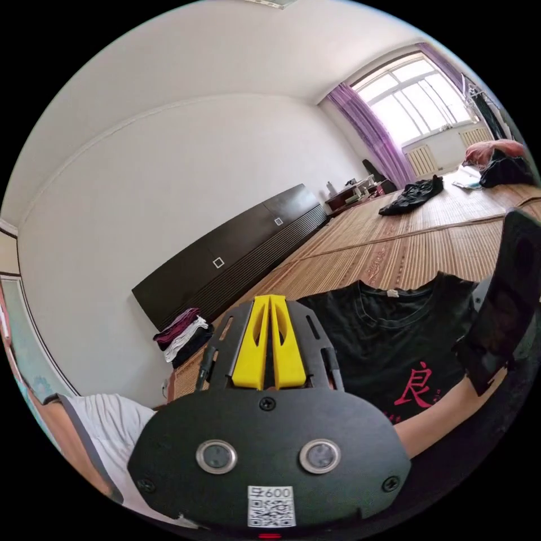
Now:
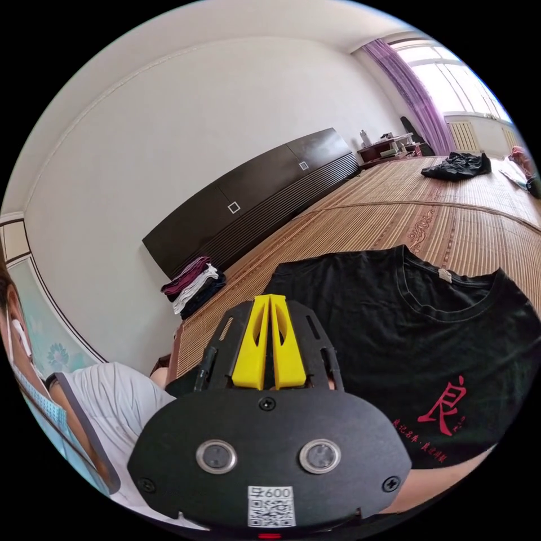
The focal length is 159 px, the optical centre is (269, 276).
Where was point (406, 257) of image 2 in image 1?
[362, 289]
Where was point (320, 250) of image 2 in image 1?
[297, 295]
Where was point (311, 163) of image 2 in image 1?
[285, 218]
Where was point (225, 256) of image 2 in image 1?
[211, 309]
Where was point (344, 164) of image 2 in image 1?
[314, 215]
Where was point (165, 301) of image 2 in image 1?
[155, 351]
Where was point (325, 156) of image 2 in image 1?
[297, 211]
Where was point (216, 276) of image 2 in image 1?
[205, 326]
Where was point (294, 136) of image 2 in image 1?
[269, 194]
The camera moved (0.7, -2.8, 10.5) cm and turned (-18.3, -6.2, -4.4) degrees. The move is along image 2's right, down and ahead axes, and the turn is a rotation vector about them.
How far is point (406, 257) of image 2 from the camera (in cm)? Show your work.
Match in image 1: (362, 289)
Lens distortion: too large to triangulate
Estimated depth ≈ 30.0 cm
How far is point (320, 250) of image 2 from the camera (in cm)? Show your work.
Match in image 1: (297, 295)
Lens distortion: small
With the camera's turn undone = (297, 295) rotated by (18.3, 6.2, 4.4) degrees = (316, 246)
Shift in x = 316 − 320 = -4 px, too small to triangulate
Estimated depth ≈ 59.6 cm
